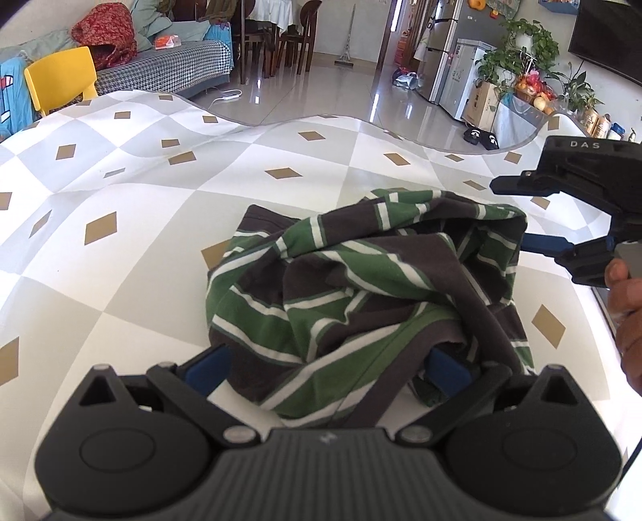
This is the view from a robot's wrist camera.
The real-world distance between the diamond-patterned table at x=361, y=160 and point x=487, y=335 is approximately 45.2 cm.
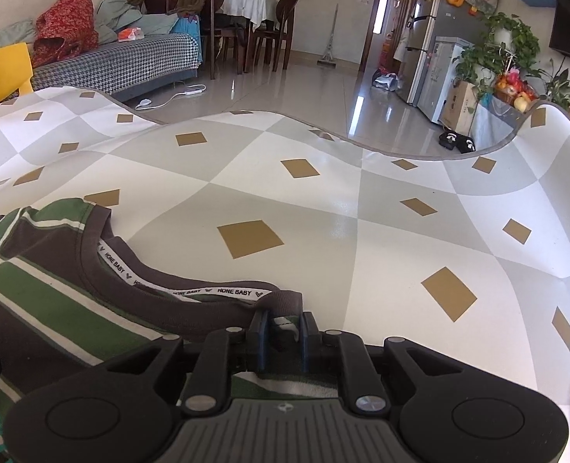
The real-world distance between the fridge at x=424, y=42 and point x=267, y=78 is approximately 145.7 cm.
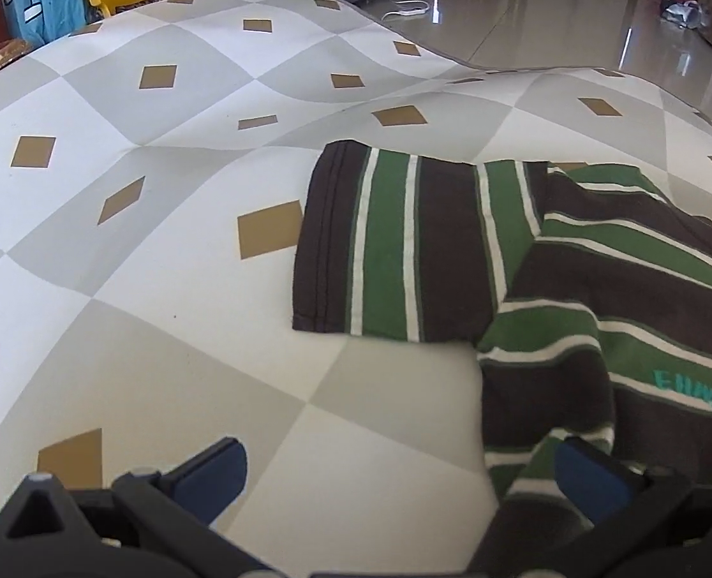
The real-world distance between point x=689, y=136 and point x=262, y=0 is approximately 69.8 cm.
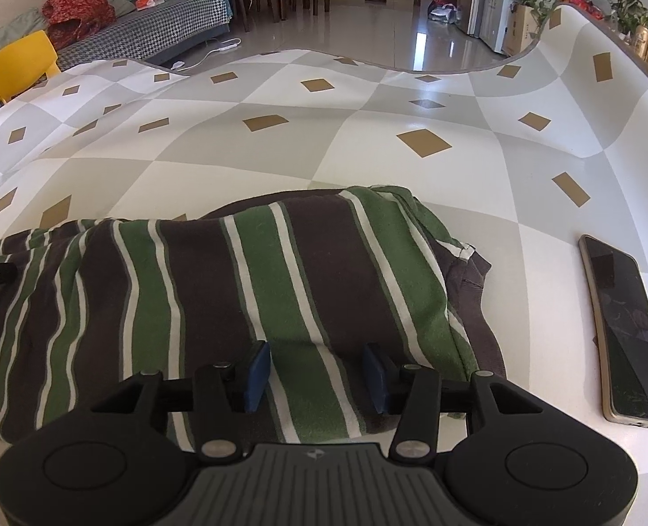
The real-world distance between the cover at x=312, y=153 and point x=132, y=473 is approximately 29.0 cm.
